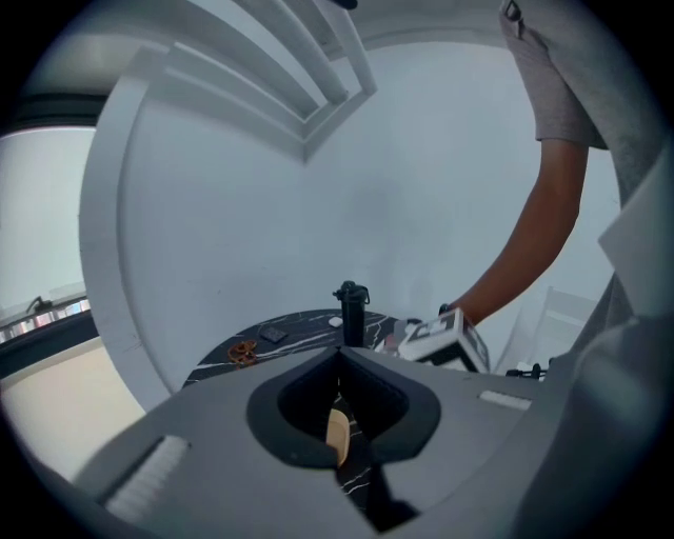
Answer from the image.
Question: Of the spot at pixel column 339, row 247 and the spot at pixel column 455, row 233, which lies nearer to the camera?
Answer: The nearer one is the spot at pixel column 455, row 233.

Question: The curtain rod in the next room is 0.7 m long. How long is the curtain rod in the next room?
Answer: 0.7 m

Question: Straight-line distance, the spot at pixel column 423, row 132 to the bottle at pixel column 350, row 308?
Answer: approx 35.8 in

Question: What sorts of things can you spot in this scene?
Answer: Table, dark cylinder, small items, person's arm, window

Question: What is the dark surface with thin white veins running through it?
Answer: A tabletop

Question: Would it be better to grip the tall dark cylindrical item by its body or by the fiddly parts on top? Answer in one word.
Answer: Body

Question: From where this photo was taken, how far away is the bottle at pixel column 350, row 308?
Answer: It's about 19.1 in away.

